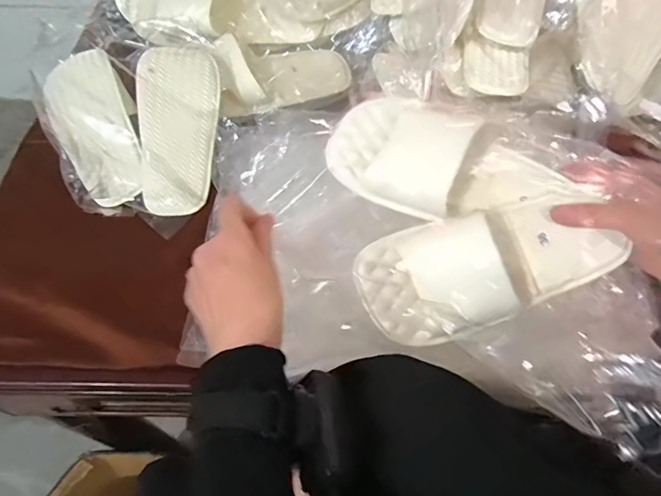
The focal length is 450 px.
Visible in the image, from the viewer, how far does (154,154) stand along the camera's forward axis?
1.768 feet

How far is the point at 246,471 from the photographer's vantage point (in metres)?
0.26

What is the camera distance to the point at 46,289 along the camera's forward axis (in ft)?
1.56

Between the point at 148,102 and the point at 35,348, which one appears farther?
the point at 148,102

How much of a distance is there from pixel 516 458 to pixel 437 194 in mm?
221

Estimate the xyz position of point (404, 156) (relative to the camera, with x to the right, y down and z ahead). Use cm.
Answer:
(6.2, -7.6, 37.8)

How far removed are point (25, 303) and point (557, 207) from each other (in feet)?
1.69

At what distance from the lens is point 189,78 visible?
0.57 metres

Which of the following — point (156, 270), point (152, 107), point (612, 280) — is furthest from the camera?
point (152, 107)

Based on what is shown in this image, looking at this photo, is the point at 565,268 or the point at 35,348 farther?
the point at 35,348

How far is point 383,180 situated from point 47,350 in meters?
0.36

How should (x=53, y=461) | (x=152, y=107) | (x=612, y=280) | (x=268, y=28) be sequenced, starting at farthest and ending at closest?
(x=53, y=461), (x=268, y=28), (x=152, y=107), (x=612, y=280)

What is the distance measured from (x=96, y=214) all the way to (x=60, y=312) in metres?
0.12

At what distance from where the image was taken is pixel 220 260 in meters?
0.32

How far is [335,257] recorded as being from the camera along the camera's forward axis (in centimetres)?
48.1

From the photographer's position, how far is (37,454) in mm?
1116

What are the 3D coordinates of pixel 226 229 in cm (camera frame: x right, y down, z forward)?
(-7.6, -1.3, 33.2)

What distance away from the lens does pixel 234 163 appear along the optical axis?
1.660 feet

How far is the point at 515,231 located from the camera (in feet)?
1.27

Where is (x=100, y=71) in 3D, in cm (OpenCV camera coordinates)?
(-29.7, -22.8, 58.7)

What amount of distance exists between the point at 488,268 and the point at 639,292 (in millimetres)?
191

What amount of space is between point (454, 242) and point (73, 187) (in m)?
0.45

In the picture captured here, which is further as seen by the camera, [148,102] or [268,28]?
[268,28]
